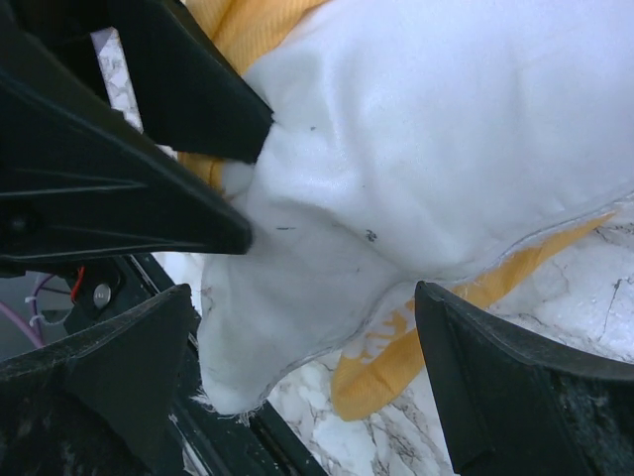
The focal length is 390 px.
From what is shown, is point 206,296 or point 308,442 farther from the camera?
point 308,442

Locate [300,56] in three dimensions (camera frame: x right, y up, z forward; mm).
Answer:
(-7, 68, 142)

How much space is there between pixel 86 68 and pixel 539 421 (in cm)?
19.6

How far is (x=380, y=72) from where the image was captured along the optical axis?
0.441 ft

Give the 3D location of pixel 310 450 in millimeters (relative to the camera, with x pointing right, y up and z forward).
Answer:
(-8, -176, 323)

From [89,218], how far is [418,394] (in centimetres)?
26.0

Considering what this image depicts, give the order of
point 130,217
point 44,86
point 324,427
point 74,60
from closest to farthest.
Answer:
point 44,86, point 130,217, point 74,60, point 324,427

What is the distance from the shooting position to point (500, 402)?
80 millimetres

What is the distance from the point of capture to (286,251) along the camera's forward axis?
15.1cm

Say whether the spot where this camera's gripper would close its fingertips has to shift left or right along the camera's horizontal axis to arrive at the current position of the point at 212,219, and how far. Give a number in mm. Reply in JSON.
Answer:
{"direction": "left", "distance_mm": 26}

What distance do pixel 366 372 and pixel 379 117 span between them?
216 millimetres

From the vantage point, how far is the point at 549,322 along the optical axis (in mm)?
267

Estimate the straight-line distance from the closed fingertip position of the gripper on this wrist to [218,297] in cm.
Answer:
4.4

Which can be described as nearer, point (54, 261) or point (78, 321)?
point (54, 261)

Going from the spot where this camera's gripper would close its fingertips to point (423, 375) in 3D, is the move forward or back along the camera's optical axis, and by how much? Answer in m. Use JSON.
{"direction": "forward", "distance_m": 0.147}

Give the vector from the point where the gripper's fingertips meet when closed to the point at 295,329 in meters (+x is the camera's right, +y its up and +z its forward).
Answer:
(-0.004, -0.018, 0.014)

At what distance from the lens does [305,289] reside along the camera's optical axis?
0.16 metres

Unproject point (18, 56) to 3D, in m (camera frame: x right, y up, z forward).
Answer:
(-0.074, 0.045, 0.094)

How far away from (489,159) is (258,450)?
324 mm

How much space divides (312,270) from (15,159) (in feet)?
0.33

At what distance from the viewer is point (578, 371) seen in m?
0.06

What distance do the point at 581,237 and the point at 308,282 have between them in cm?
21.2

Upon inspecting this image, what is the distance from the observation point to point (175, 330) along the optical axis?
0.13 metres

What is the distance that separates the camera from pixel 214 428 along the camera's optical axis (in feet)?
1.21

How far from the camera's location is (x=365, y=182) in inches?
5.32

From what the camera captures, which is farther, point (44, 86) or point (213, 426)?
point (213, 426)

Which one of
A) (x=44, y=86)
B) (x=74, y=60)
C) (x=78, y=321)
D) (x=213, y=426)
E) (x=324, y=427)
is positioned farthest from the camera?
(x=78, y=321)
